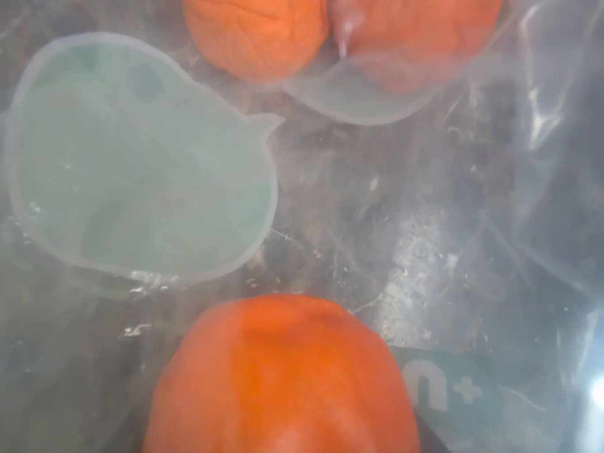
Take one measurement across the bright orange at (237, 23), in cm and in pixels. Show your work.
True size ~ 6.2 cm
Edges: (187, 23), (328, 23)
Apparent size = 328 - 187 = 141 px
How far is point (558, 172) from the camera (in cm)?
17.4
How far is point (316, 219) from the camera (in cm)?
16.9
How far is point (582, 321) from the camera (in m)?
0.167
